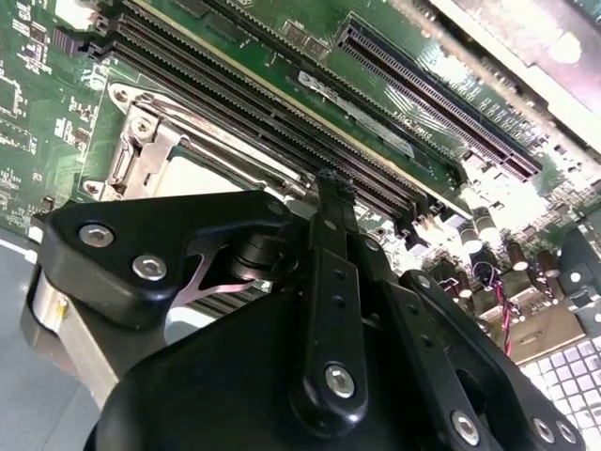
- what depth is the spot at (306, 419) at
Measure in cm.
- 6.0 centimetres
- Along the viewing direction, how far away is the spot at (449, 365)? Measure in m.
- 0.078 metres
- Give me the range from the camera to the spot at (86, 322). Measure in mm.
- 68 millimetres
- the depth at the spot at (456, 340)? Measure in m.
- 0.099 metres
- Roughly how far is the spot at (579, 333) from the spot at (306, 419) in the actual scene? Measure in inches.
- 6.1 inches
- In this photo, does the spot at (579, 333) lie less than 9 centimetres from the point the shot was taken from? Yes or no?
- No
